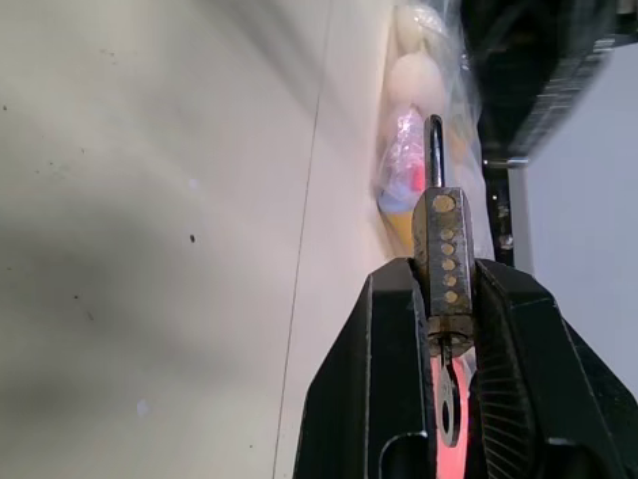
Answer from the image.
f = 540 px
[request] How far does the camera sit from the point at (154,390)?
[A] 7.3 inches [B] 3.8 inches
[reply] A
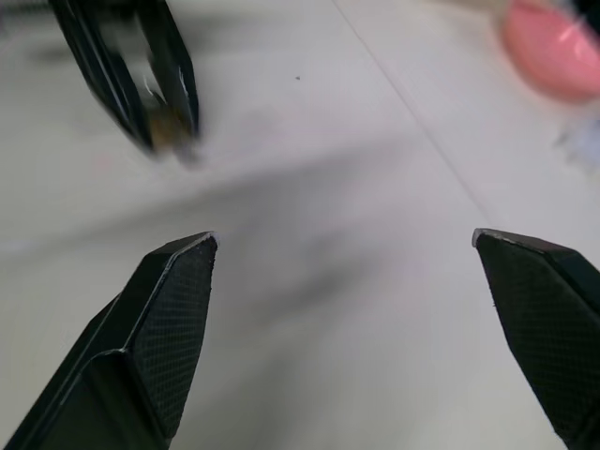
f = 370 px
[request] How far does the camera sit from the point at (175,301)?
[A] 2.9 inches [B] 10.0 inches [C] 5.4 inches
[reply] A
